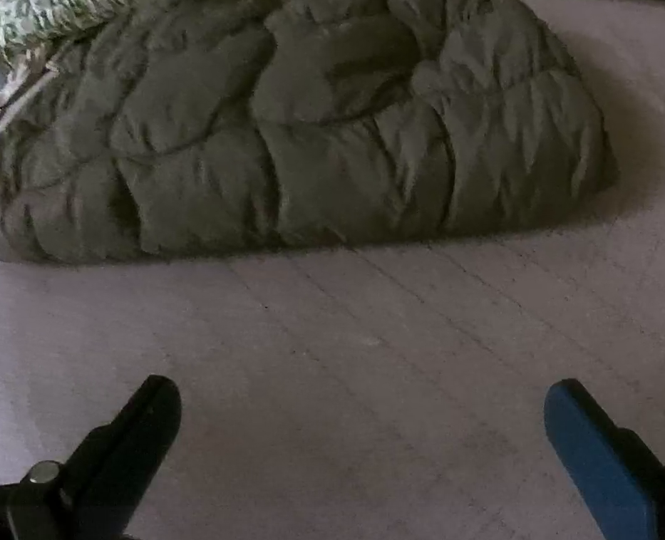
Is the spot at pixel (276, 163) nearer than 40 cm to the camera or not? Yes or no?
yes

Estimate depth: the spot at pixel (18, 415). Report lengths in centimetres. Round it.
Close to 25 cm.

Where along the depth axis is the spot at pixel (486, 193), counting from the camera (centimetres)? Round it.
That's 23 cm.

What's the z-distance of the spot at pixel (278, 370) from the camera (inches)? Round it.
I'd estimate 10 in.

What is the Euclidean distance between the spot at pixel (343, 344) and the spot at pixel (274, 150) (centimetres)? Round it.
12 cm

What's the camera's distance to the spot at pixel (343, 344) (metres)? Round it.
The camera is 0.25 m from the spot at pixel (343, 344).

